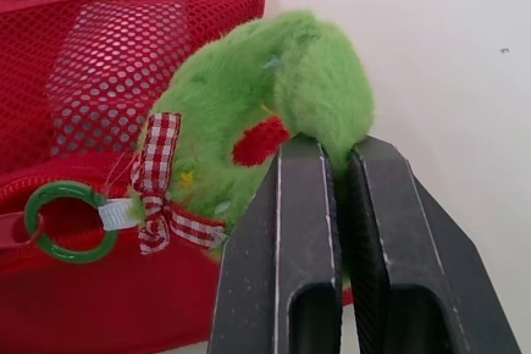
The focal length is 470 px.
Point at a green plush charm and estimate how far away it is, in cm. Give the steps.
Position in the image: (283, 77)
Edge pixels: (132, 193), (357, 58)
Apparent size = √((357 − 132)² + (193 − 58)²) = 262 px
Actual size ≈ 5.7 cm
Distance = focal length × actual size ÷ apparent size = 470 × 5.7 ÷ 262 = 10.2 cm
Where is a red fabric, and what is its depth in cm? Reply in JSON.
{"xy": [21, 89], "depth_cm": 18.5}
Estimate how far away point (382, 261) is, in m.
0.06
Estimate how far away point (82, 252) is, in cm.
11.8
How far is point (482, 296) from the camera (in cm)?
5.8
